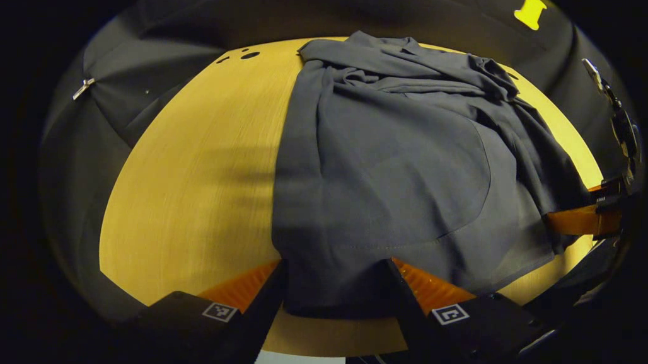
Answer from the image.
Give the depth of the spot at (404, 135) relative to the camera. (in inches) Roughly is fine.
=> Somewhere near 8 in.
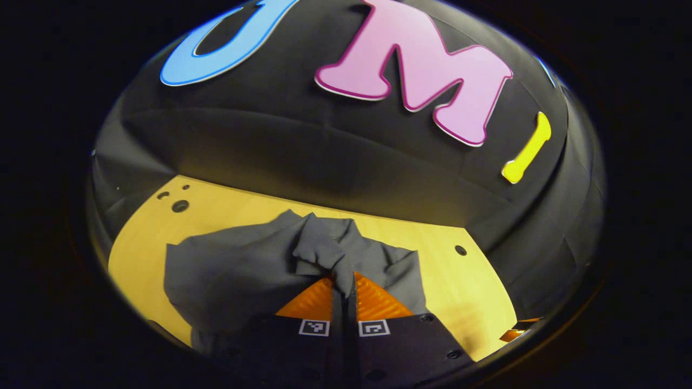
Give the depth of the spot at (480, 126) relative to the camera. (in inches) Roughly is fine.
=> Somewhere near 10 in.
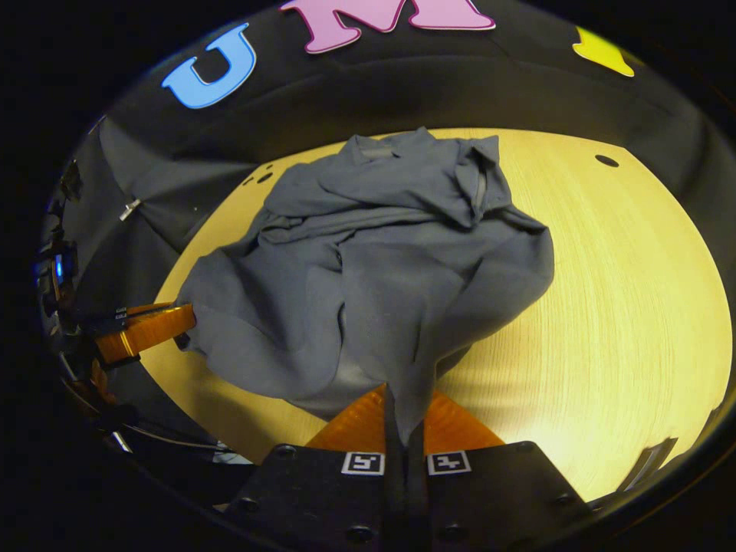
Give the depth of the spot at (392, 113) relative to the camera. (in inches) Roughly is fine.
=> Somewhere near 19 in.
